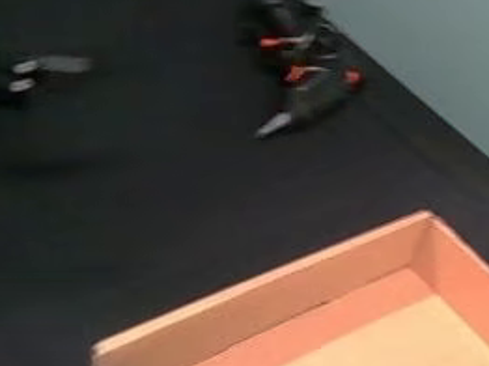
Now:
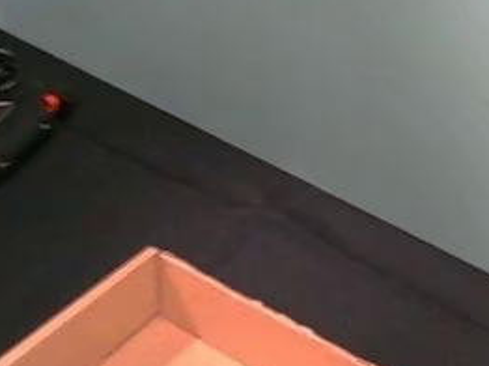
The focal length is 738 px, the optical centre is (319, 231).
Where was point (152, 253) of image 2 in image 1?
[425, 215]
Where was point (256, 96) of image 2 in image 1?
[485, 119]
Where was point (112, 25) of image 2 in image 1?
[374, 23]
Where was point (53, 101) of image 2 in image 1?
[353, 76]
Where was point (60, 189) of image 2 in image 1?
[346, 148]
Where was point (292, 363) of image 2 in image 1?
out of view
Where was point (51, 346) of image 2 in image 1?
[344, 259]
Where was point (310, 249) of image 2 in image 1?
out of view
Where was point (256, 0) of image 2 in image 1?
out of view
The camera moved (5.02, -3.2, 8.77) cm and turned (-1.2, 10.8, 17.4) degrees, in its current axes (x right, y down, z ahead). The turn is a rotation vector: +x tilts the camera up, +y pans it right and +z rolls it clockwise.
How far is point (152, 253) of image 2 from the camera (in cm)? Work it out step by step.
In image 1: (425, 215)
Lens distortion: small
With the camera's turn undone = (425, 215) rotated by (1.2, -10.8, -17.4) degrees = (275, 190)
Disparity in x = 275 - 152 = 123 px
Pixels from centre = 275 - 319 = -44 px
Depth = (focal length × move right - pixels from centre × move ahead) / disparity = (738 × 5.02 - (-44) × 8.77) / 123 = (3704.76 - (-385.88)) / 123 = 4090.64 / 123 = 33.3 cm
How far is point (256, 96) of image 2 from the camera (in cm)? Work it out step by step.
In image 1: (485, 119)
Lens distortion: small
With the camera's turn undone = (485, 119) rotated by (1.2, -10.8, -17.4) degrees = (303, 83)
Disparity in x = 303 - 256 = 47 px
Pixels from centre = 303 - 319 = -16 px
Depth = (focal length × move right - pixels from centre × move ahead) / disparity = (738 × 5.02 - (-16) × 8.77) / 47 = (3704.76 - (-140.32)) / 47 = 3845.08 / 47 = 81.8 cm
